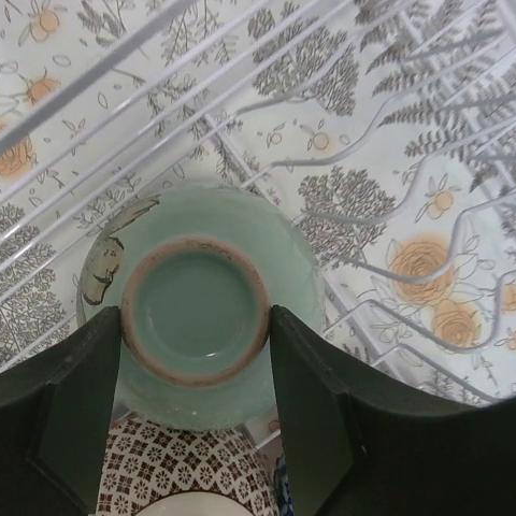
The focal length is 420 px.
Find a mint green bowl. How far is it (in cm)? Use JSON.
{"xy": [194, 262], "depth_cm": 15.1}
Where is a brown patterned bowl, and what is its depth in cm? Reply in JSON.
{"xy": [160, 470], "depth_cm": 18.1}
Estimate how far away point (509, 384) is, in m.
0.258
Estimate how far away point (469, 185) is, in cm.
24.5
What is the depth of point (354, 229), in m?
0.245
